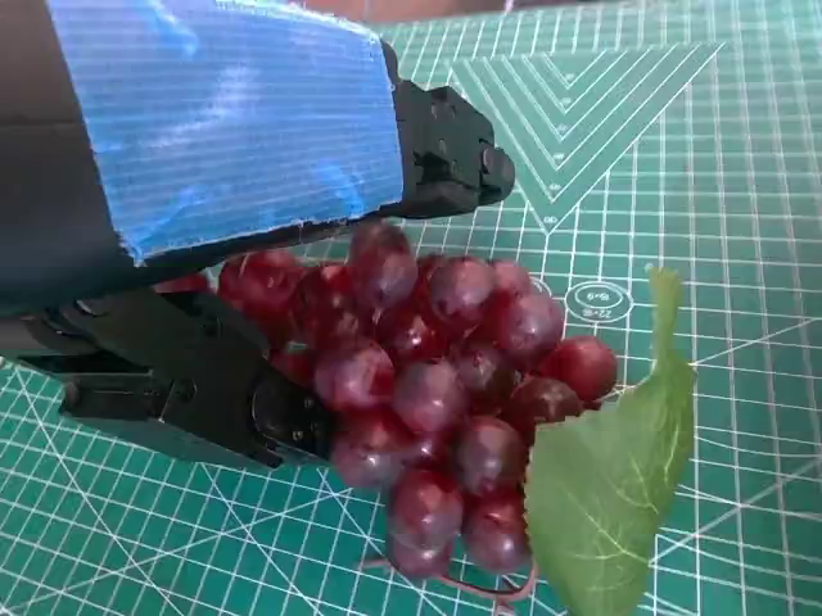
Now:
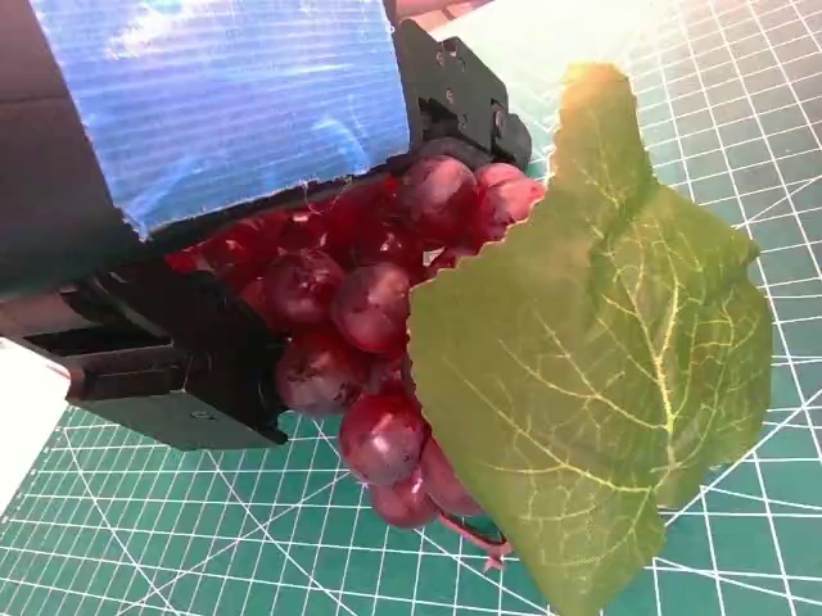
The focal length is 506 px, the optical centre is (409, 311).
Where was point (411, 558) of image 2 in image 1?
[382, 585]
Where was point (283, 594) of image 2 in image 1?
[264, 592]
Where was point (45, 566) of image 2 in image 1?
[7, 515]
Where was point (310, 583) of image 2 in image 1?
[290, 588]
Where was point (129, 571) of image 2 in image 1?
[104, 539]
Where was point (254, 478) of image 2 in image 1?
[238, 478]
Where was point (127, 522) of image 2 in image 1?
[100, 491]
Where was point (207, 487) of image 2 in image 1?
[187, 475]
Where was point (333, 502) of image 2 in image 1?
[314, 520]
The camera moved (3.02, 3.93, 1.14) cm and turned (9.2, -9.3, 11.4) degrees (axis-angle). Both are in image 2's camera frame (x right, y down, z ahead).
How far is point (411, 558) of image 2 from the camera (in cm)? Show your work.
In image 1: (382, 585)
Lens distortion: small
Without the rotation = (382, 585) rotated by (-9.2, 9.3, -11.4) degrees = (536, 697)
Shift in y = 697 - 558 = 139 px
Pixels from centre = 697 - 311 = 386 px
Depth = (focal length × move down - pixels from centre × move ahead) / shift = (506 × 3.93 - 386 × 1.14) / 139 = (1988.58 - 440.04) / 139 = 1548.54 / 139 = 11.1 cm
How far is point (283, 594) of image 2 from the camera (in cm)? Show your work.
In image 1: (264, 592)
Lens distortion: small
Without the rotation = (264, 592) rotated by (-9.2, 9.3, -11.4) degrees = (409, 718)
Shift in x = 409 - 283 = 126 px
Pixels from centre = 409 - 409 = 0 px
Depth = (focal length × move right - pixels from centre × move ahead) / shift = (506 × 3.02 - 0 × 1.14) / 126 = (1528.12 - 0) / 126 = 1528.12 / 126 = 12.1 cm
